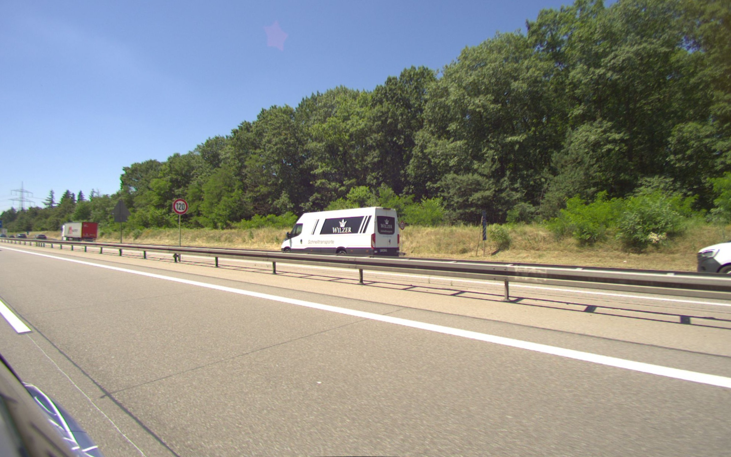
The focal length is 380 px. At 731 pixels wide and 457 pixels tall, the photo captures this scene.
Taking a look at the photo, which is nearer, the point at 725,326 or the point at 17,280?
the point at 725,326

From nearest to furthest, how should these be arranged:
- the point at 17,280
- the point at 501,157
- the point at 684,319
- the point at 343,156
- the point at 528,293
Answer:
the point at 684,319 < the point at 528,293 < the point at 17,280 < the point at 501,157 < the point at 343,156

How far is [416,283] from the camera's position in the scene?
10.6m

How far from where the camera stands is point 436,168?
165ft

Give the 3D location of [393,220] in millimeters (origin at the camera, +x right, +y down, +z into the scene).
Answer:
(1418, -281, 15842)

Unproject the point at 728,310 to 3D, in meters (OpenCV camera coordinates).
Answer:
(6.70, 1.48, 6.90)

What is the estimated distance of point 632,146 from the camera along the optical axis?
3848cm

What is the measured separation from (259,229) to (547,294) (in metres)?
47.4

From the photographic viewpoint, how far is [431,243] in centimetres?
1529

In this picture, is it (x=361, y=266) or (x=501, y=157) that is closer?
(x=361, y=266)

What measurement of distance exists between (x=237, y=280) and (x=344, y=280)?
3330mm

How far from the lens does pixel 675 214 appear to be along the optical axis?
2275 centimetres

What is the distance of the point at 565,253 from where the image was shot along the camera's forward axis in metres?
25.3

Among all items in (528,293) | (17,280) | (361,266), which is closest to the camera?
(528,293)

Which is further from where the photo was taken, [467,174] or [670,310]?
[467,174]

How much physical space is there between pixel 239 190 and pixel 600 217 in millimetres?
60073

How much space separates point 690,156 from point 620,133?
23.6 feet

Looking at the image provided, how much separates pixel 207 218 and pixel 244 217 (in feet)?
29.8

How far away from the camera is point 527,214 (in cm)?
3738

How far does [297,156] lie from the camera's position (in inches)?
2527

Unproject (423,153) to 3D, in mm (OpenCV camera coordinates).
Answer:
(7685, -8598, 45459)

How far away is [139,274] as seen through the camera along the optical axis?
1351cm

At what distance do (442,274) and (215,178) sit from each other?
72.0 m
